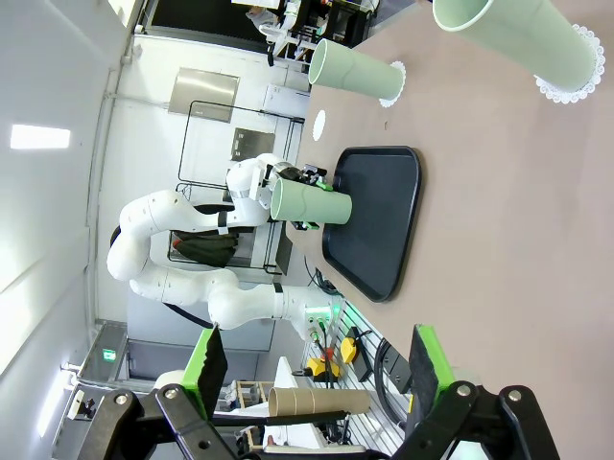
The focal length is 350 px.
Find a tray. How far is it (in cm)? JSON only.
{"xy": [366, 249], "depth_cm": 65.2}
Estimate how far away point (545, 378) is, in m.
0.26
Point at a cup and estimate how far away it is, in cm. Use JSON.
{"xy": [340, 67], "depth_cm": 53.3}
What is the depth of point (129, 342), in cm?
427.1
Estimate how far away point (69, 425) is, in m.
2.67
